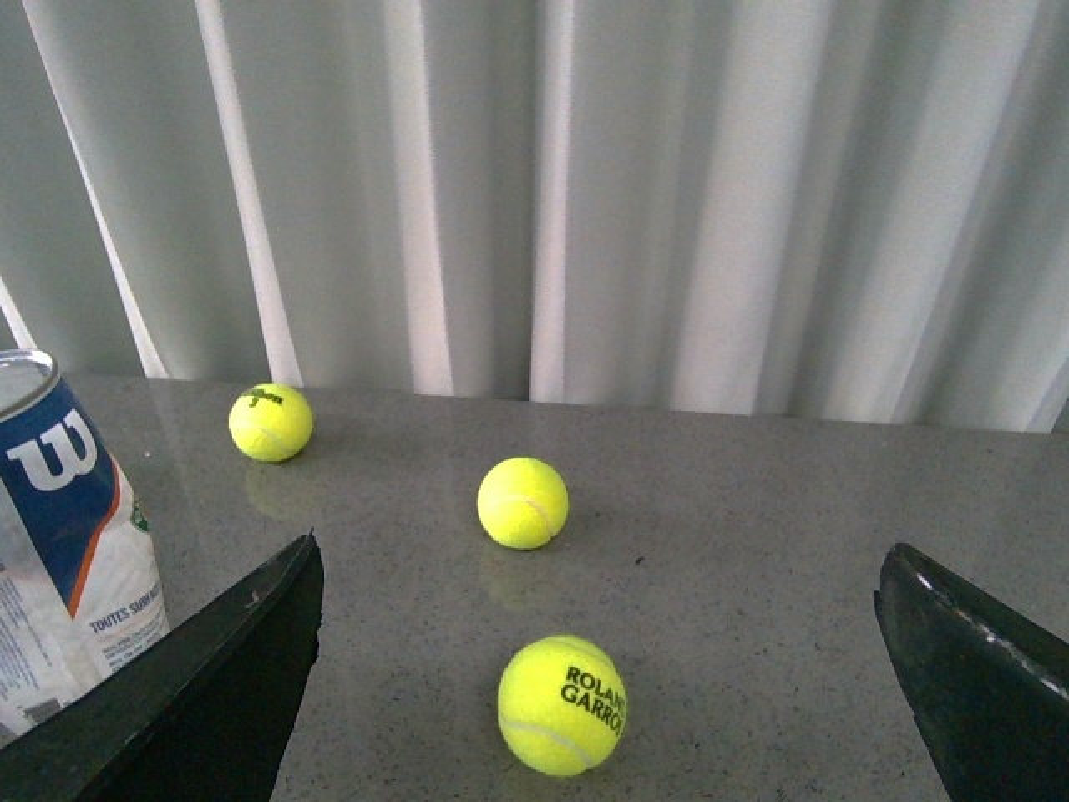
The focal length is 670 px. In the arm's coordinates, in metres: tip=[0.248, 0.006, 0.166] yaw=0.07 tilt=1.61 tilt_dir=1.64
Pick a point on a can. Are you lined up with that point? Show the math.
Can: pixel (67, 535)
Spot straight below the gripper: below the picture
Gap right in the picture: about -0.189 m
Gap up in the picture: about 0.123 m
Picture right, in the arm's axes = (cos(yaw), sin(yaw)) = (cos(0.07), sin(0.07)) = (0.998, 0.070)
Picture up, in the arm's axes = (-sin(yaw), cos(yaw)) = (-0.070, 0.998)
Move = gap right * picture right + gap up * picture up = -0.189 * (0.998, 0.070) + 0.123 * (-0.070, 0.998) = (-0.197, 0.110) m
Goal = tip + move = (0.248, 0.006) + (-0.197, 0.110) = (0.051, 0.116) m
Distance to move = sqrt((-0.197)^2 + 0.110^2) = 0.226 m
Lined up (within 0.02 m)? 0.226 >= 0.02, so no
